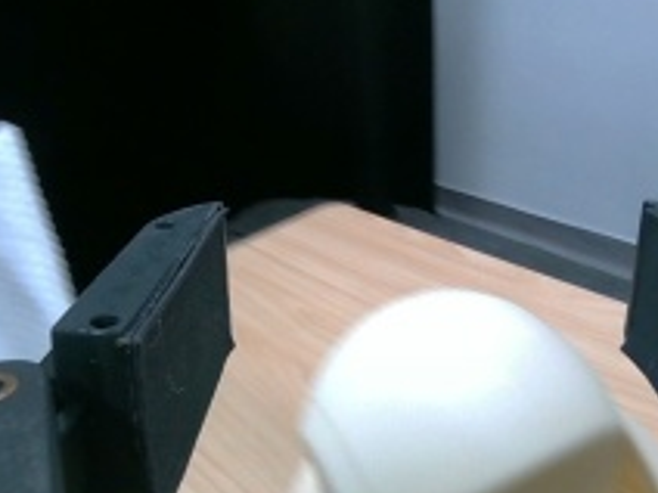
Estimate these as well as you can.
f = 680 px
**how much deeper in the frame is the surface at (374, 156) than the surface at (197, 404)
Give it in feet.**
5.7

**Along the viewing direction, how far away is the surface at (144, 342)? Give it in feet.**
0.2

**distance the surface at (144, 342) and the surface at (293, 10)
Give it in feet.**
6.0

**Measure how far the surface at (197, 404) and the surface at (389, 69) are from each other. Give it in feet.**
5.6

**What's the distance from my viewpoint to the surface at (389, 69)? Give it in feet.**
5.7

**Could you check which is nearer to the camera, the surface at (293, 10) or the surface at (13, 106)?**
surface at (13, 106)

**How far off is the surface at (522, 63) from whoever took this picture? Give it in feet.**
5.6

